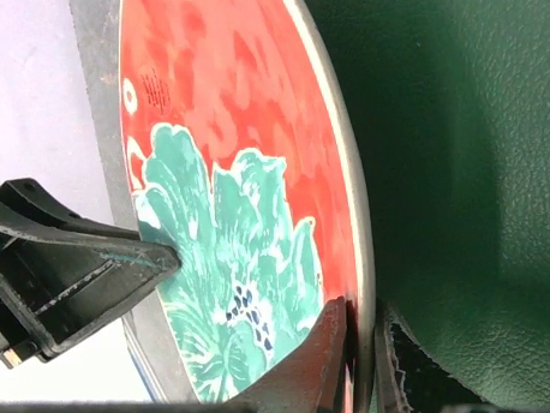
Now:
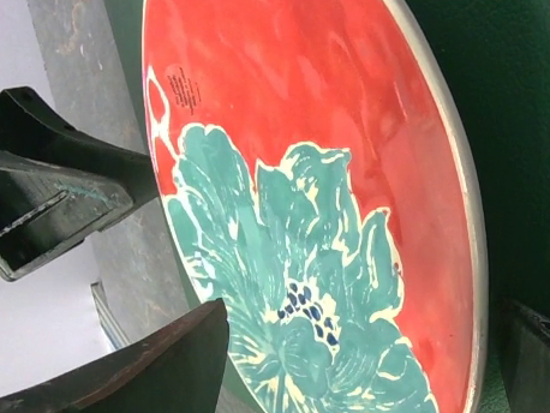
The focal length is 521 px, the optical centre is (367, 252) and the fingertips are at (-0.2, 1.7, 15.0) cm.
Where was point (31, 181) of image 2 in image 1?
[78, 253]
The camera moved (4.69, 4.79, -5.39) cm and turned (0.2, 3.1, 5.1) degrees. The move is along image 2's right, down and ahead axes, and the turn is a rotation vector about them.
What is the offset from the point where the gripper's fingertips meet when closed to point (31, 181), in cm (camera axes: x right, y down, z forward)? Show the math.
Same point in image 1: (78, 253)
Lens distortion: small
Without the rotation = (78, 253) rotated by (-0.2, -3.1, -5.1) degrees = (41, 283)
Disparity in y = 283 − 181 = 102 px
Pixels from centre = 283 − 252 = 31 px
Depth = (focal length × move down − pixels from centre × move ahead) / disparity = (521 × 4.79 − 31 × (-5.39)) / 102 = (2495.59 − (-167.09)) / 102 = 2662.68 / 102 = 26.1 cm
Right of the camera ≈ -17.0 cm
Down from the camera ≈ -3.6 cm
Offset = (right, down, depth) − fingertips = (-17.0, -3.6, 26.1) − (-0.2, 1.7, 15.0) = (-16.8, -5.3, 11.1) cm
Is that point where the fingertips would close? no
